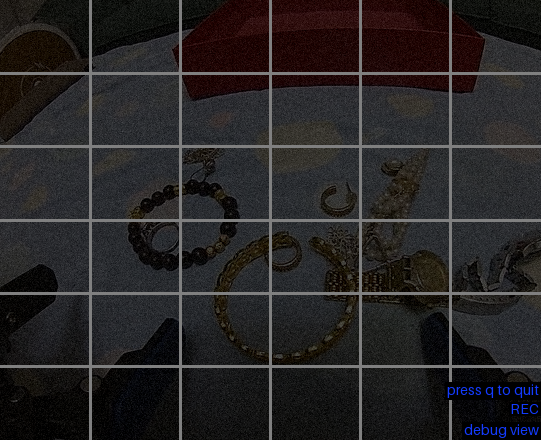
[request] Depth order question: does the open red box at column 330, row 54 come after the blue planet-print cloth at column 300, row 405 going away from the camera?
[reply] Yep
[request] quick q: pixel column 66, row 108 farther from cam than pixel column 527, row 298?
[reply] Yep
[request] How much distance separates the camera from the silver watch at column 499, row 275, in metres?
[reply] 0.100
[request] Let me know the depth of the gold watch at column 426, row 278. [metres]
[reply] 0.103
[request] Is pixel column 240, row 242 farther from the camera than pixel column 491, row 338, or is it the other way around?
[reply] pixel column 240, row 242
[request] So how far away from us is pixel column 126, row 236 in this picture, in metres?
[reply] 0.165
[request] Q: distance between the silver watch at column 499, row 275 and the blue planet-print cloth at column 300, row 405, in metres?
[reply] 0.097
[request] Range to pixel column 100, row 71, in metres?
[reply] 0.396
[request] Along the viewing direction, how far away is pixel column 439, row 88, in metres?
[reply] 0.197
